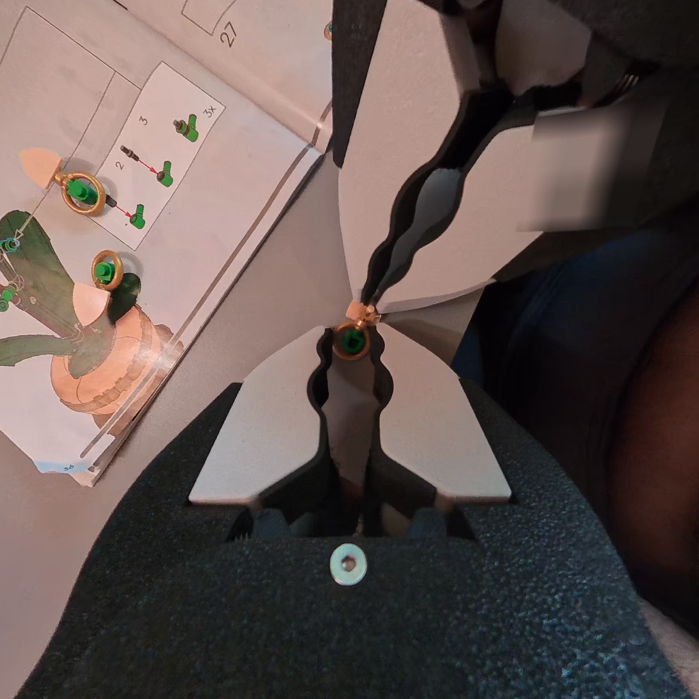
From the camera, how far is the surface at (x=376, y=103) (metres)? 0.082 m
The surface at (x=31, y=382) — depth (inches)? 6.0 in
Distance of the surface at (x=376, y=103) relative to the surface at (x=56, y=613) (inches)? 10.3 in
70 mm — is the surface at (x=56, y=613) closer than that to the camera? no
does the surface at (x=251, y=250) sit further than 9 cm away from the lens yes
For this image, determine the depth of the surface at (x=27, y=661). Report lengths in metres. 0.156 m
